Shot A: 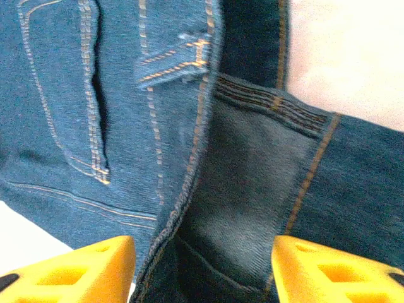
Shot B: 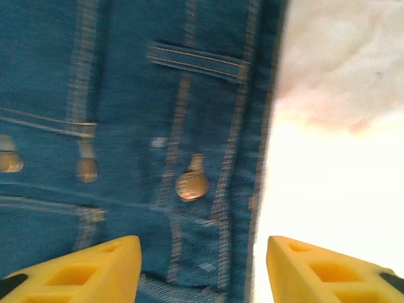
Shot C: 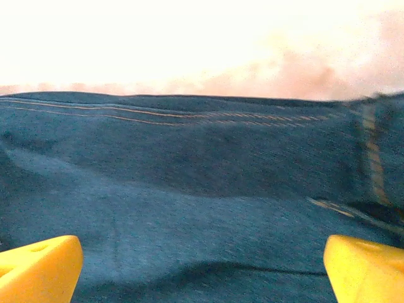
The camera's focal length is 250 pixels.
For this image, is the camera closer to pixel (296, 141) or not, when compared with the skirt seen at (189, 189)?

Yes

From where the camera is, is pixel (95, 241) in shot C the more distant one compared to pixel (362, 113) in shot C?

Yes

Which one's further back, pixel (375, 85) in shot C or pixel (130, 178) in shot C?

Pixel (130, 178) in shot C

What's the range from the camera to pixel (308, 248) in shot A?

79 mm

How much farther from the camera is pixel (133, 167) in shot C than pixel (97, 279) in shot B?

127 mm

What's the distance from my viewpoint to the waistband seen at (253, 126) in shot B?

154 mm

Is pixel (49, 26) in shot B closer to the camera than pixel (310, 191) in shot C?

No

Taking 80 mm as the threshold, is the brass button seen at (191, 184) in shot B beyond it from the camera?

Yes

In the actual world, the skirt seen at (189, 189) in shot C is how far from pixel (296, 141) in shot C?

75 mm

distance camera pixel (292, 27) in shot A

119 mm

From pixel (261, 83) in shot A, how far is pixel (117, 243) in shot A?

99 mm

